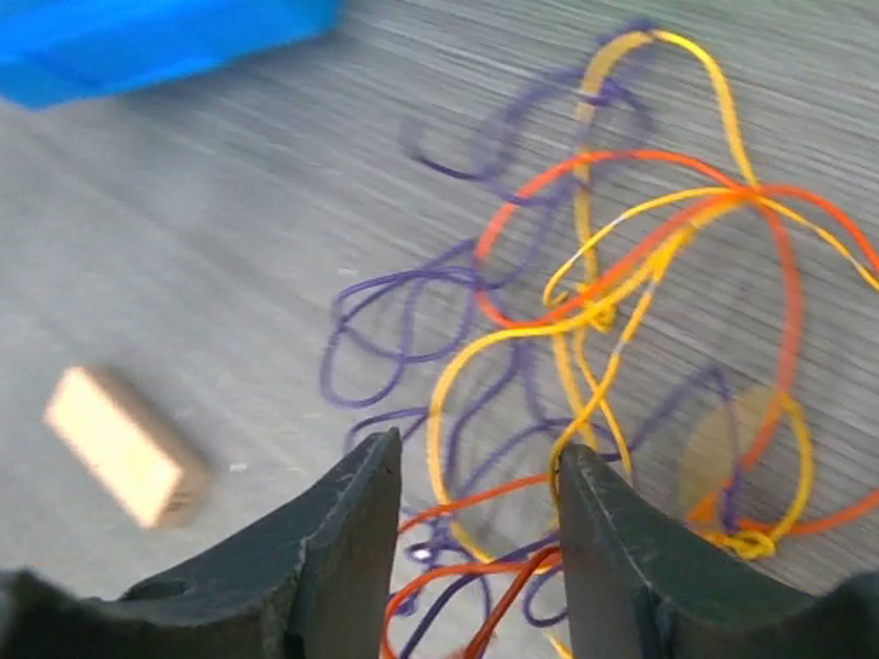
The width of the wooden block seen at (127, 444) is 1.2in.
The direct distance between the blue bin seen at (56, 25) and the wooden block seen at (127, 444) works out to 5.7in.
